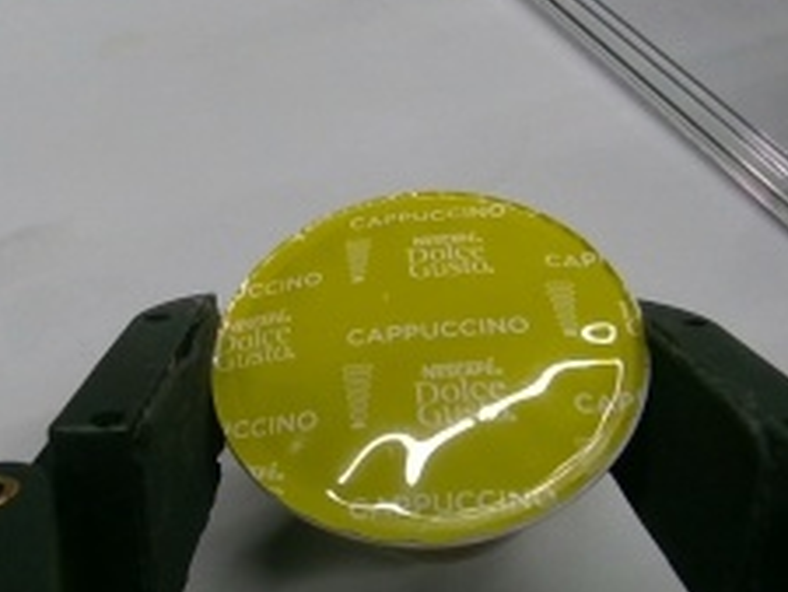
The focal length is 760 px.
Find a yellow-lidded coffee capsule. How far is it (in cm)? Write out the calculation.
Position in the image: (429, 373)
Edge pixels: (215, 369), (646, 369)
Size in the image = 646 - 215 = 431 px
Real size: about 5.1 cm
Distance from the camera = focal length * real size / size in the image = 760 * 5.1 / 431 = 9.0 cm
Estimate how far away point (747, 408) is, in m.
0.074
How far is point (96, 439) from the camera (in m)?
0.070
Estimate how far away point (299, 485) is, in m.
0.085
